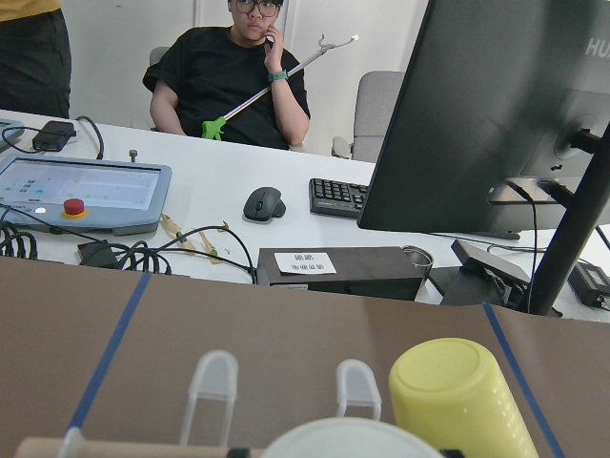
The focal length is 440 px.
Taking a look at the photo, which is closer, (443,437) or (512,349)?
(443,437)

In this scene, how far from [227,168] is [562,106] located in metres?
0.664

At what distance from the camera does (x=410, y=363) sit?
233 millimetres

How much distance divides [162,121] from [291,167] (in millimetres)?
630

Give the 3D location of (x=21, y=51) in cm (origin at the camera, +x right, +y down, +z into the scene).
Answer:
(-84.6, -52.4, 130.3)

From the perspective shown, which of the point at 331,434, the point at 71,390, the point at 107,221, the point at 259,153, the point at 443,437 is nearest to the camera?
the point at 331,434

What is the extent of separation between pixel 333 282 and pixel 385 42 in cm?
190.0

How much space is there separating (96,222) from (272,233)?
0.286m

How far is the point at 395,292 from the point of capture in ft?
2.080

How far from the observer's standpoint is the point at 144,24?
2070 mm

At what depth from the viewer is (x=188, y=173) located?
3.074 ft

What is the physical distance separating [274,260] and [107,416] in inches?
12.26

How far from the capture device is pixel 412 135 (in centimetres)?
51.6

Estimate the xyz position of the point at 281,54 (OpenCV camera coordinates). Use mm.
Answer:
(-82, -580, 1480)

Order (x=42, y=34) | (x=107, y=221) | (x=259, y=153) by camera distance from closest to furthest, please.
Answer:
(x=107, y=221) < (x=259, y=153) < (x=42, y=34)

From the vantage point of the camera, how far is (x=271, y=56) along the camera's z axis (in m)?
1.446

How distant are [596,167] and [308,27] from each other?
72.72 inches

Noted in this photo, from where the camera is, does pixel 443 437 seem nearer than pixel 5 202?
Yes

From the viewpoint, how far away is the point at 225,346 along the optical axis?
417mm

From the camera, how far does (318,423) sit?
0.176 meters

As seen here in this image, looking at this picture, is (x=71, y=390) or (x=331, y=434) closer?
(x=331, y=434)

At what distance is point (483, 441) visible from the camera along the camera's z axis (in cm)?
20.2

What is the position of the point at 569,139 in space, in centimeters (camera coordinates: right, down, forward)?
(34.7, -11.6, 58.0)
